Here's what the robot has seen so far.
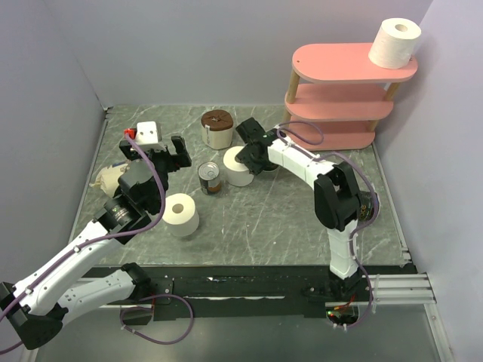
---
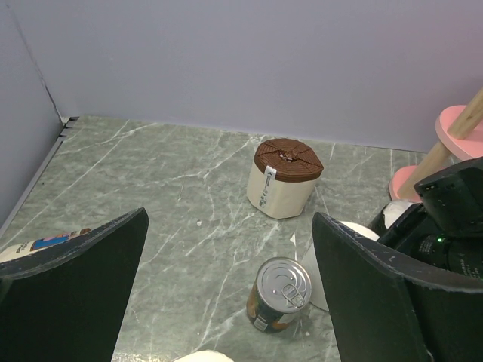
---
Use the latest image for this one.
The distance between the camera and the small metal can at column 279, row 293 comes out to 37.4 cm.
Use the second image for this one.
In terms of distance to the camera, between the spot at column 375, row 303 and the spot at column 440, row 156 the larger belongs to the spot at column 440, row 156.
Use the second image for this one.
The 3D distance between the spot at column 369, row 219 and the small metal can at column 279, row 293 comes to 31.6 cm.
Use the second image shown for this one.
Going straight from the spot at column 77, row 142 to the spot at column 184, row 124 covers 24.2 cm.
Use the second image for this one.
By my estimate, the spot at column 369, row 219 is 59.8 cm from the camera.
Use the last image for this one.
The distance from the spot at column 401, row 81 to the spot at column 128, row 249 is 66.5 cm.
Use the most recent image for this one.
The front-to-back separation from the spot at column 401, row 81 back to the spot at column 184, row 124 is 11.1 cm.
